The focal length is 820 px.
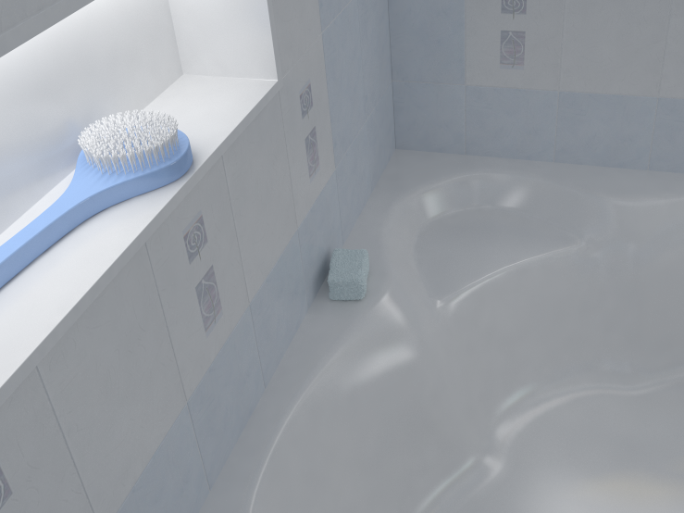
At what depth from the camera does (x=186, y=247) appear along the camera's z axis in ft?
4.19

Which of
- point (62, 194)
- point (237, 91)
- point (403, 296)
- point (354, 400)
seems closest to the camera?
point (62, 194)

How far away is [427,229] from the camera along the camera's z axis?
7.31 ft

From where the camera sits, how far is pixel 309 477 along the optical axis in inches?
63.9

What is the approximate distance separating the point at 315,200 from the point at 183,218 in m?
0.58

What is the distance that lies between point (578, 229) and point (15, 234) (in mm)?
1486

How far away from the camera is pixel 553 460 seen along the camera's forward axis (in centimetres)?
199

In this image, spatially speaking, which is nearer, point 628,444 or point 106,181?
point 106,181

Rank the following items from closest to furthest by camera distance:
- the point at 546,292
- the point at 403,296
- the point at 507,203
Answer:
the point at 403,296, the point at 546,292, the point at 507,203

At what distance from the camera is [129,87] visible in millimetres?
1411

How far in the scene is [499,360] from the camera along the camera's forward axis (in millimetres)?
2097

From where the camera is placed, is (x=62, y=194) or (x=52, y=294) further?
(x=62, y=194)

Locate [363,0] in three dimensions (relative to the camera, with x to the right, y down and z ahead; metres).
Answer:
(0.05, -0.62, 1.96)

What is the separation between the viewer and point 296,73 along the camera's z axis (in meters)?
1.62

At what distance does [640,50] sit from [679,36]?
0.32 feet

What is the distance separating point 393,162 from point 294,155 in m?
0.75

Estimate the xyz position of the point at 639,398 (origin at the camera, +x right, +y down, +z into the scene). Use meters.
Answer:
(0.77, 0.37, 2.12)

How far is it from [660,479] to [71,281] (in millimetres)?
1467

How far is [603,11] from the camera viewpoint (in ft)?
6.56

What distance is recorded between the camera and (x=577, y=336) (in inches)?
85.1

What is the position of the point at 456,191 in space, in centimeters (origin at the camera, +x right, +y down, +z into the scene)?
(32, -18, 228)

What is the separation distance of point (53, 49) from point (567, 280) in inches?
55.4

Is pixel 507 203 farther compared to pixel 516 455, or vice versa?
pixel 507 203
